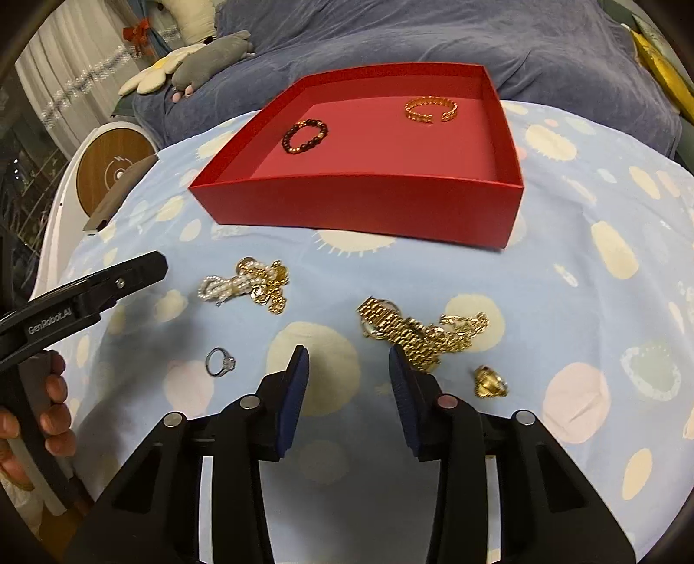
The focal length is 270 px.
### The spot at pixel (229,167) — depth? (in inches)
9in

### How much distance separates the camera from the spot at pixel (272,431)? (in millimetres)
64mm

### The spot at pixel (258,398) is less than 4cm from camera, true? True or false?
false

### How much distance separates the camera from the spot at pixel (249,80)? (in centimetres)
67cm

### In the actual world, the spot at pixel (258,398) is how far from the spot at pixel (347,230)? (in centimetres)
13cm

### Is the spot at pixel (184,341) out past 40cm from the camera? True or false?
false

